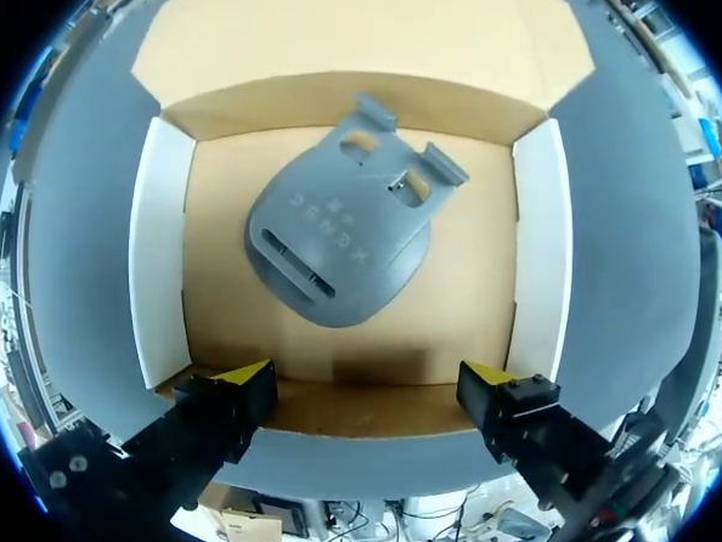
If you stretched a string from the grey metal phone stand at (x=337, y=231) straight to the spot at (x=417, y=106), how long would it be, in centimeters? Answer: 7.7 cm.
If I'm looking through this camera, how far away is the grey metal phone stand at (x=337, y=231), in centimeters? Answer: 11.8 cm.
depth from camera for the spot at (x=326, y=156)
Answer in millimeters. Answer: 116 mm.
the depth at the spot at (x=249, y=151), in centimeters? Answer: 13.5 cm.
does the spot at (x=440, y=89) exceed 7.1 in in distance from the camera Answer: No.
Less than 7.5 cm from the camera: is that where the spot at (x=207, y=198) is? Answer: No.
